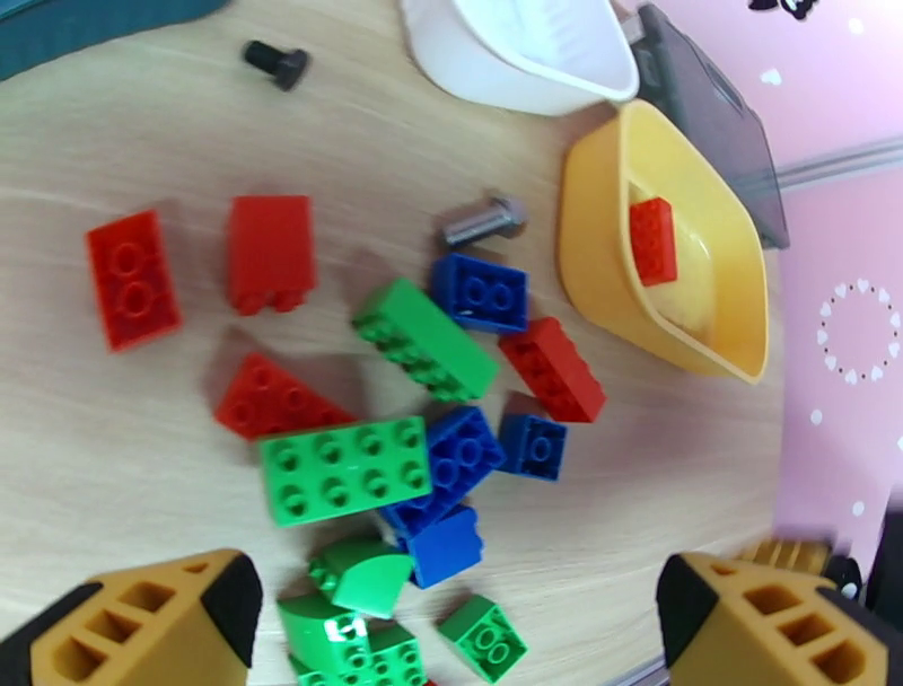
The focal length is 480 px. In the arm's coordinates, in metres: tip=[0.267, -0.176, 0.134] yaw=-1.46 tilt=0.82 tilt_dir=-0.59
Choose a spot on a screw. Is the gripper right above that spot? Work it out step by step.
Screw: pixel (287, 68)
Spot straight below the gripper: (330, 512)
Gap right in the image ≈ -0.027 m
Gap up in the image ≈ 0.192 m
Image right, in the arm's axes = (cos(yaw), sin(yaw)) = (cos(-1.46), sin(-1.46)) = (0.111, -0.994)
Image up, in the arm's axes = (-sin(yaw), cos(yaw)) = (0.994, 0.111)
Move = gap right × image right + gap up × image up = -0.027 × (0.111, -0.994) + 0.192 × (0.994, 0.111) = (0.188, 0.048) m
New position = tip + move = (0.267, -0.176) + (0.188, 0.048) = (0.455, -0.128) m
Length of the move = √(0.188² + 0.048²) = 0.194 m
Lined up (within 0.02 m)? 0.194 ≥ 0.02, so no
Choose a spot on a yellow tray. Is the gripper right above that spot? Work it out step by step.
Yellow tray: pixel (703, 323)
Spot straight below the gripper: (330, 512)
Gap right in the image ≈ 0.364 m
Gap up in the image ≈ 0.111 m
Image right, in the arm's axes = (cos(yaw), sin(yaw)) = (cos(-1.46), sin(-1.46)) = (0.111, -0.994)
Image up, in the arm's axes = (-sin(yaw), cos(yaw)) = (0.994, 0.111)
Move = gap right × image right + gap up × image up = 0.364 × (0.111, -0.994) + 0.111 × (0.994, 0.111) = (0.151, -0.349) m
New position = tip + move = (0.267, -0.176) + (0.151, -0.349) = (0.418, -0.525) m
Length of the move = √(0.151² + (-0.349)²) = 0.380 m
Lined up (within 0.02 m)? 0.380 ≥ 0.02, so no
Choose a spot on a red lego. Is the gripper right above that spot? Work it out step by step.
Red lego: pixel (133, 284)
Spot straight below the gripper: (330, 512)
Gap right in the image ≈ -0.075 m
Gap up in the image ≈ 0.079 m
Image right, in the arm's axes = (cos(yaw), sin(yaw)) = (cos(-1.46), sin(-1.46)) = (0.111, -0.994)
Image up, in the arm's axes = (-sin(yaw), cos(yaw)) = (0.994, 0.111)
Move = gap right × image right + gap up × image up = -0.075 × (0.111, -0.994) + 0.079 × (0.994, 0.111) = (0.070, 0.083) m
New position = tip + move = (0.267, -0.176) + (0.070, 0.083) = (0.337, -0.093) m
Length of the move = √(0.070² + 0.083²) = 0.109 m
Lined up (within 0.02 m)? 0.109 ≥ 0.02, so no
